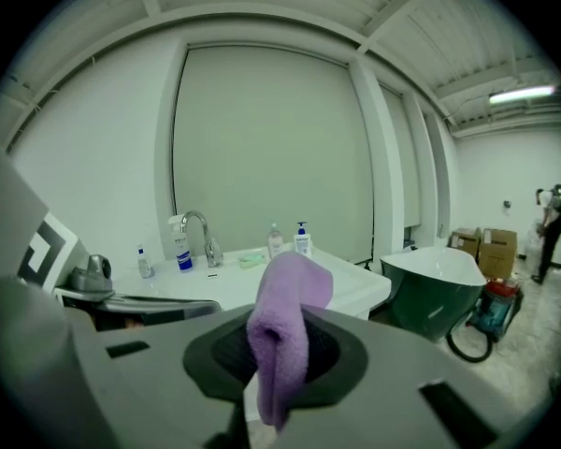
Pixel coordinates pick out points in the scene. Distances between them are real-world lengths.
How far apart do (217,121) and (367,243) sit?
1.551m

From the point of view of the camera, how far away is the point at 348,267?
45.1cm

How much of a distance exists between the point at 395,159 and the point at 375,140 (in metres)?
0.240

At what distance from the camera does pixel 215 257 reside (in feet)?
1.824

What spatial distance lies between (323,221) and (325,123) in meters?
0.782

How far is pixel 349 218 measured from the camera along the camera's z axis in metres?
1.098

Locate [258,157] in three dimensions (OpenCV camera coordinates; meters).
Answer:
(-0.138, -0.423, 0.843)

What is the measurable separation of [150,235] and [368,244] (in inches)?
64.15

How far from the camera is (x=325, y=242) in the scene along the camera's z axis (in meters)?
1.050

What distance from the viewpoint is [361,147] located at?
42.53 inches

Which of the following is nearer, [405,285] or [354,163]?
[405,285]

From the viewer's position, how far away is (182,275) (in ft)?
1.685

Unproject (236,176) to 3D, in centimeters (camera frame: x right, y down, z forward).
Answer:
(-26.9, -29.4, 81.6)

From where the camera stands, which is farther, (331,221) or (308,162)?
(331,221)

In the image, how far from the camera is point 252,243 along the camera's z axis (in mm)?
884

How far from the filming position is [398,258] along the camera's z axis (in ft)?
2.934

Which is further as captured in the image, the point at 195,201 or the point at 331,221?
the point at 331,221

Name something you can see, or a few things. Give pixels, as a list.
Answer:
- purple cloth (284, 300)
